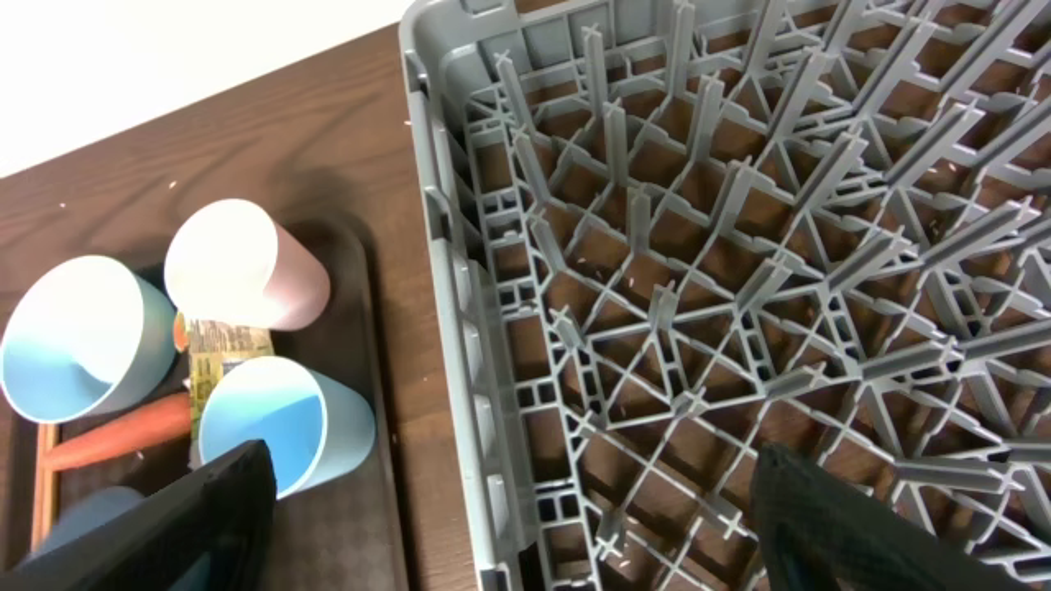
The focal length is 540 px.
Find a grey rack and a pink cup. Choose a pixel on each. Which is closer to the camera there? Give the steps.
Grey rack: at (734, 179), depth ≈ 26.9 cm
Pink cup: at (217, 276), depth ≈ 34.7 cm
Comparison: 26.9 < 34.7
Closer: grey rack
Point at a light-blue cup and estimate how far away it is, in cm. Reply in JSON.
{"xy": [279, 404], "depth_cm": 33.0}
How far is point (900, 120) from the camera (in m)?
0.32
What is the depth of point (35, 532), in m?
0.38
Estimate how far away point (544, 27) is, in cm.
35.5
